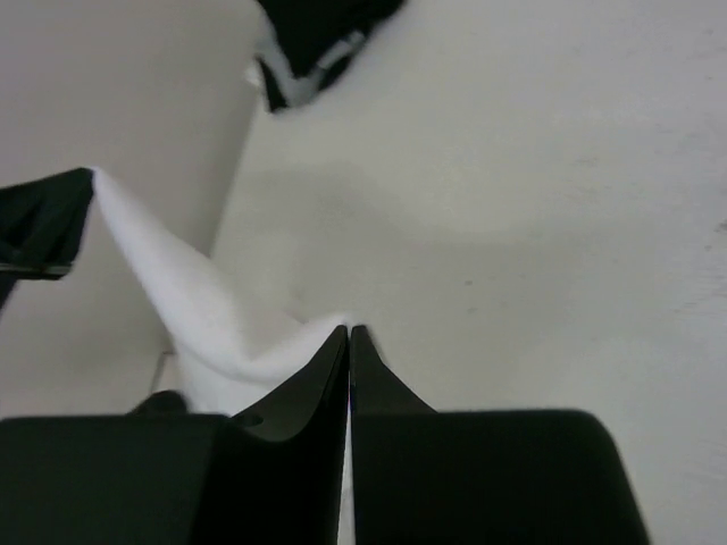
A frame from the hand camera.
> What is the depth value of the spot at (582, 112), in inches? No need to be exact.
About 15 in.
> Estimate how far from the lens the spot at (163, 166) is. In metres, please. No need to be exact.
About 0.79 m.
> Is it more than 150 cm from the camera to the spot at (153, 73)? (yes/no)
No.
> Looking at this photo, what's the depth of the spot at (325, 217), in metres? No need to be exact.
About 0.57 m.
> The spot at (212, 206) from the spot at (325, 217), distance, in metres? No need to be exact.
About 0.31 m.
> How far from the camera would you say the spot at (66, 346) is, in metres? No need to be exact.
About 0.71 m.
